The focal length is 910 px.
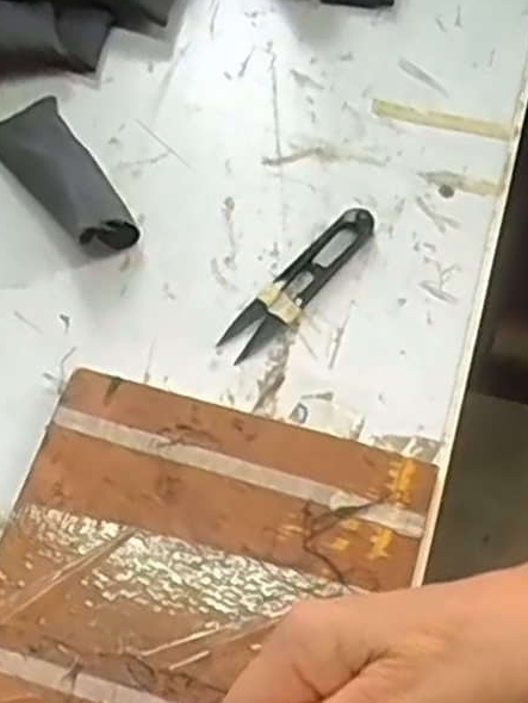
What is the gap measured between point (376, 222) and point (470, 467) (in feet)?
2.440

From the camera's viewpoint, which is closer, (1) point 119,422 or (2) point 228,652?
(2) point 228,652

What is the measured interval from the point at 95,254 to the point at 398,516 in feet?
0.668

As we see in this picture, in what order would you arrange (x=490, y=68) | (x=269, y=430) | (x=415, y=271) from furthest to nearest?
1. (x=490, y=68)
2. (x=415, y=271)
3. (x=269, y=430)

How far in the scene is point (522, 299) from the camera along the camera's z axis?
1.014 metres

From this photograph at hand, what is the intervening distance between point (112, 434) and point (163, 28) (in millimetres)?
247

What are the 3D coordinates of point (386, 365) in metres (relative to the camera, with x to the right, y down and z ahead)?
(0.060, 0.007, 0.440)

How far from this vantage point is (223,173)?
1.605 ft

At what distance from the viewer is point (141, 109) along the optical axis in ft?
1.682

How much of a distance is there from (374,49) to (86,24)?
0.163 metres

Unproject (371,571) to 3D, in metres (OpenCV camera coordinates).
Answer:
(0.046, 0.095, 0.385)

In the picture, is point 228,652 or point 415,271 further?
point 415,271

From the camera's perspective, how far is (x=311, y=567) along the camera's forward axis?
1.274 feet

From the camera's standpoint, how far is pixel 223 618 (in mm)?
378

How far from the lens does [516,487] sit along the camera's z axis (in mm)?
1140

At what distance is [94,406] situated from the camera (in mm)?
426

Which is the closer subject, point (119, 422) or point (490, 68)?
point (119, 422)

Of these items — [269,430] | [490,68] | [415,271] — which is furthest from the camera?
[490,68]

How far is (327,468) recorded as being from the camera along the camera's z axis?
16.01 inches

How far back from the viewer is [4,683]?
1.227 feet

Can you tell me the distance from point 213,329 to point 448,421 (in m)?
0.123

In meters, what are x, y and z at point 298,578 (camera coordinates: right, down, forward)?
(0.015, 0.097, 0.383)

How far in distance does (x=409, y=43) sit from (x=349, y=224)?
0.438 ft
